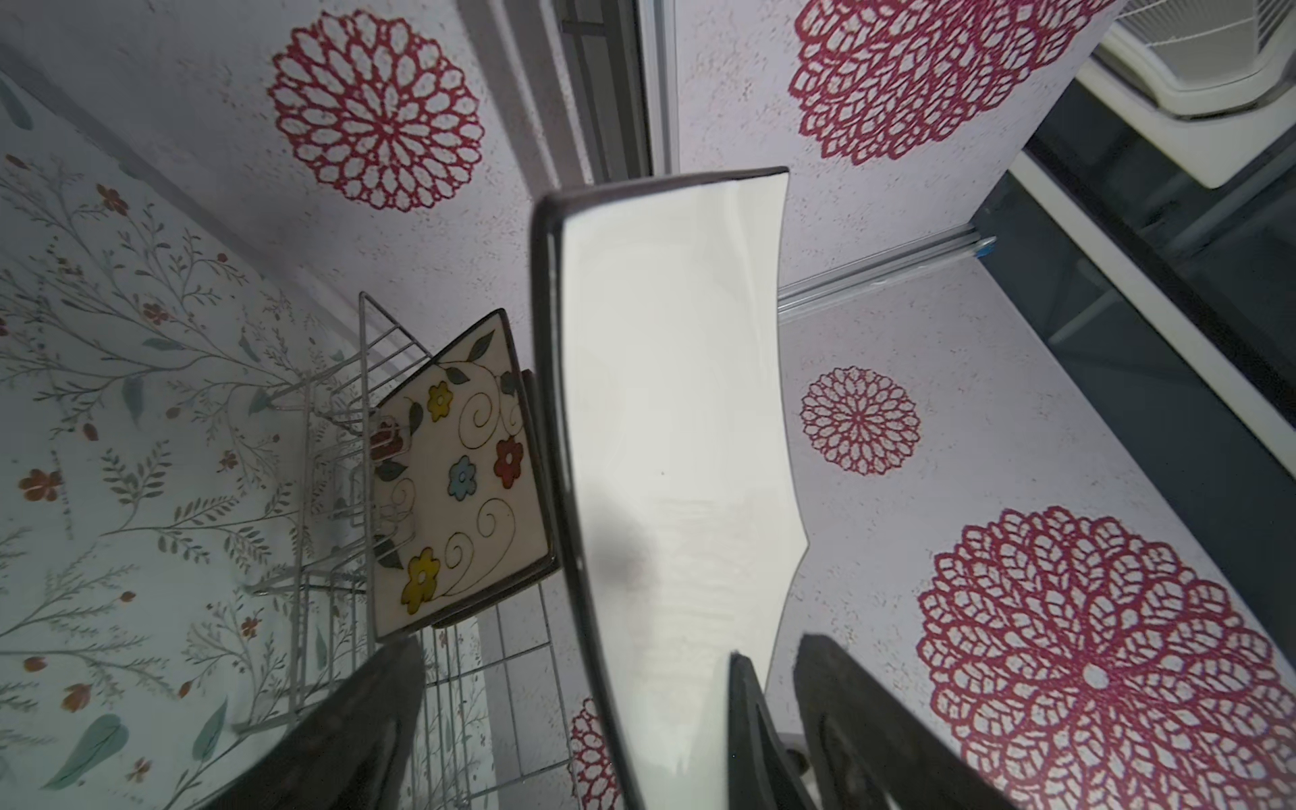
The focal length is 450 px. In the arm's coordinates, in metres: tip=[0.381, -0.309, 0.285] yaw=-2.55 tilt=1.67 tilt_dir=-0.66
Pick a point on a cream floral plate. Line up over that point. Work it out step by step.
Cream floral plate: pixel (461, 535)
Spot straight below the gripper: (605, 664)
Error right in the picture ≈ 0.044 m (measured in the arm's xy plane; from this camera angle, the point appears left of the landing spot)
Error up in the picture ≈ 0.266 m
Picture right, in the arm's axes = (cos(yaw), sin(yaw)) = (cos(-2.55), sin(-2.55)) = (-0.830, -0.558)
Picture up, in the arm's axes = (-sin(yaw), cos(yaw)) = (0.558, -0.830)
Move = error right · picture right + error up · picture up = 0.044 · (-0.830, -0.558) + 0.266 · (0.558, -0.830) = (0.112, -0.245) m
Goal = tip + move = (0.381, -0.309) + (0.112, -0.245) = (0.493, -0.554) m
Length of the move = √(0.112² + (-0.245)²) = 0.269 m
Lined up to begin with (within 0.02 m)? 0.269 ≥ 0.02, so no
